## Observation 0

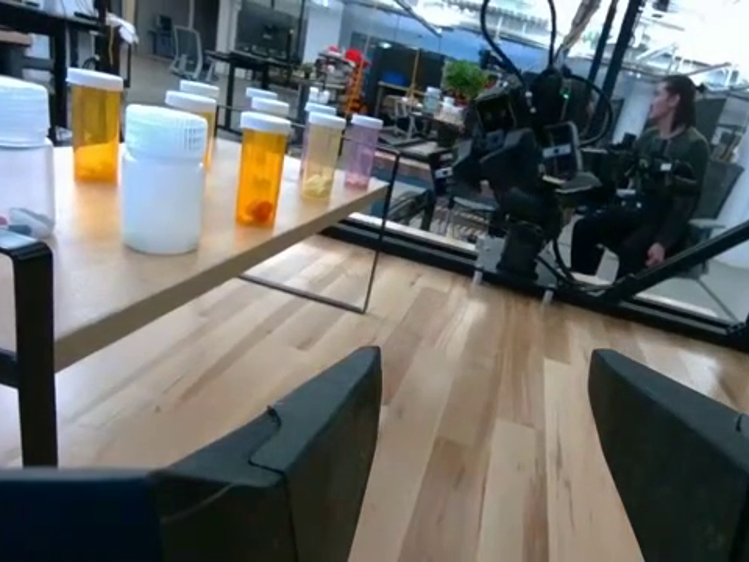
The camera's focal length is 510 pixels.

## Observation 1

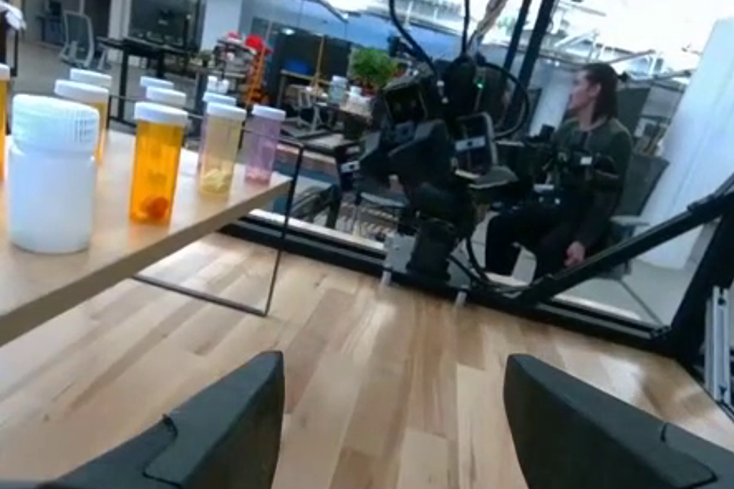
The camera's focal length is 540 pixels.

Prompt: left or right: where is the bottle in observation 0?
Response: Left.

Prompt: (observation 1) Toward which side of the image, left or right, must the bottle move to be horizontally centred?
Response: Right.

